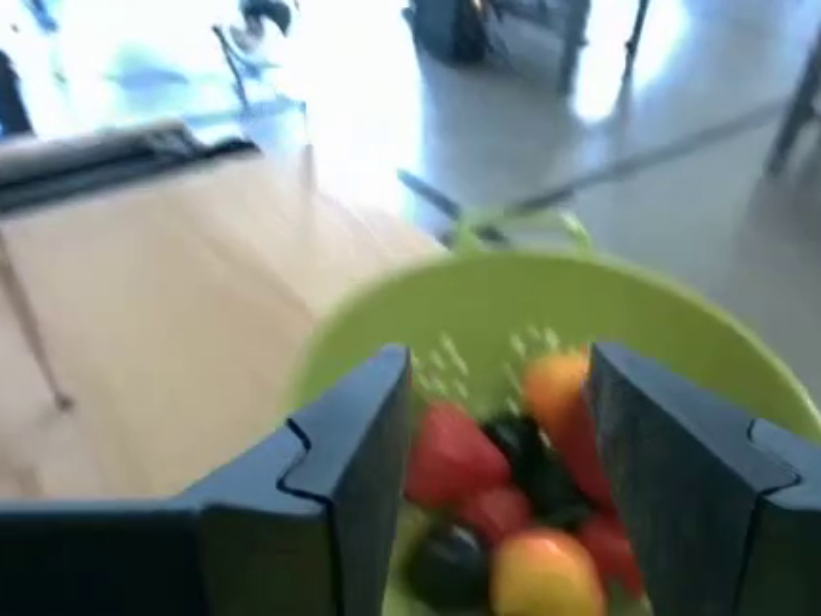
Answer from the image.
Q: Please report the distance between the lens and the strawberry at (455, 461). Measure in cm.
A: 19.1
Q: Quick one: lateral offset from the jaws to the strawberry at (455, 461)? Measure in cm. Positive means right.
A: -0.9
Q: Gripper vs the strawberry at (455, 461) in the camera picture: move up or move down to point straight at it?
A: down
